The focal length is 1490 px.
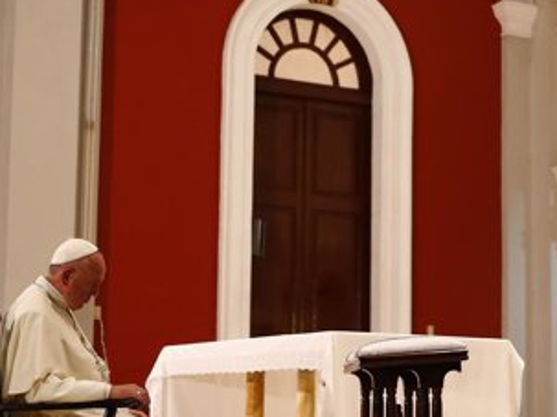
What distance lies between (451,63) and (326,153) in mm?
1368

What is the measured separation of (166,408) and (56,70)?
3601 millimetres

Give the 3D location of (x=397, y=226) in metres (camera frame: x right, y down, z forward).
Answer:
(0.95, 0.15, 11.80)

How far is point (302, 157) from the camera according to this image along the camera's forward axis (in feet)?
38.8

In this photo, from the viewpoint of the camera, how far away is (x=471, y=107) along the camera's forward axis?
12.4 meters

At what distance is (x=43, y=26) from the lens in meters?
10.2

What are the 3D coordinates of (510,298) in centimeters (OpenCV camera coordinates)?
(192, 75, 1223)

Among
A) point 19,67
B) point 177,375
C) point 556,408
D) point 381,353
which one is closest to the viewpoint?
point 381,353

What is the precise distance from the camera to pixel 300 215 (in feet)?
38.6

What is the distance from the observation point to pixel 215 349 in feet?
22.7

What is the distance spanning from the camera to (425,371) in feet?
17.2

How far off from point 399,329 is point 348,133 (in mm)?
1642

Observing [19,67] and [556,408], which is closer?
[19,67]

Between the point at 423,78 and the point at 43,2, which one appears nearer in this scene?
the point at 43,2

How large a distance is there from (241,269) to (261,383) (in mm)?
3854

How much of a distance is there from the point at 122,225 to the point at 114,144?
23.2 inches

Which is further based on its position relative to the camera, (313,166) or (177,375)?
(313,166)

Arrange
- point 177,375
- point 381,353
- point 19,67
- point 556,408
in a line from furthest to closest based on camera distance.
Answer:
point 556,408, point 19,67, point 177,375, point 381,353

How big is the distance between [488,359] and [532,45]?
6.65 m

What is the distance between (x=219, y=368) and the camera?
22.5 feet

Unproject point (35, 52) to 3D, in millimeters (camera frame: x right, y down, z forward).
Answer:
(-1641, -1059, 10218)

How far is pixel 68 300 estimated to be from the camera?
208 inches

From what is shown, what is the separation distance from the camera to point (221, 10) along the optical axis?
1135 centimetres
